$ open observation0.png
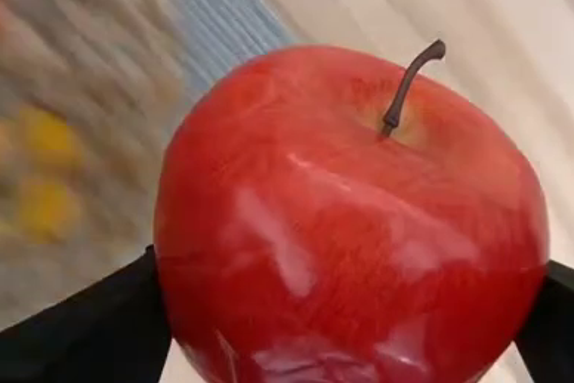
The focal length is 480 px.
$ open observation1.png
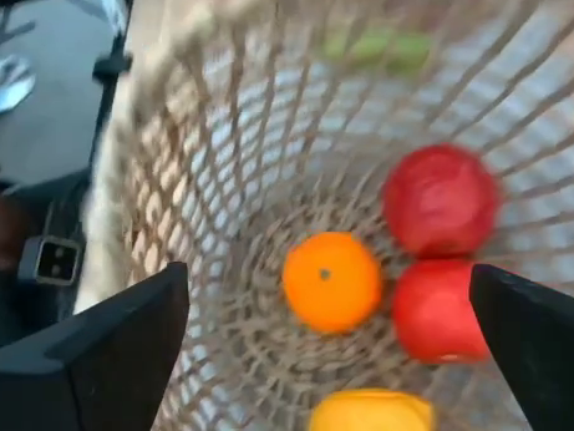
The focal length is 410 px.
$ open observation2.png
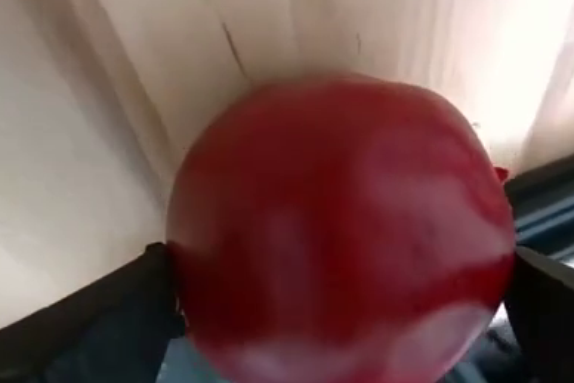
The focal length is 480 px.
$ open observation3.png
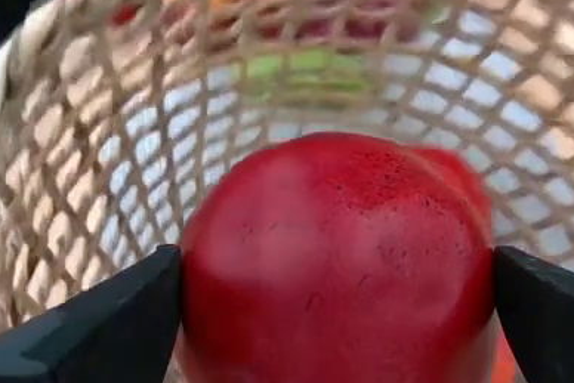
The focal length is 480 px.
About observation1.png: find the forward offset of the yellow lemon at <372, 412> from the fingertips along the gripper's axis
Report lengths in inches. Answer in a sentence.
The approach depth from the fingertips to the yellow lemon at <372, 412> is about 3.4 inches.
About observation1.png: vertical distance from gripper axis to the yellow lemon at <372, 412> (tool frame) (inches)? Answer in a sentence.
Seen from the wrist camera, the yellow lemon at <372, 412> sits off the gripper axis vertically, at 5.6 inches down.
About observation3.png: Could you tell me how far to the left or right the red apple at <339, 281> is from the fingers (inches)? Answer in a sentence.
Seen from the wrist camera, the red apple at <339, 281> is offset from the fingertips by 0.1 inches to the left.
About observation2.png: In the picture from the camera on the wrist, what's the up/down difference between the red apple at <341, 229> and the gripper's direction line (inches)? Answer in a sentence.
The gripper's vertical error to the red apple at <341, 229>, expressed in its own frame, is 0.7 inches up.
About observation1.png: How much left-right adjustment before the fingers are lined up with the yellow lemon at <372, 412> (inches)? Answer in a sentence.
The off-center distance of the yellow lemon at <372, 412> from the gripper centerline is 1.3 inches to the right.
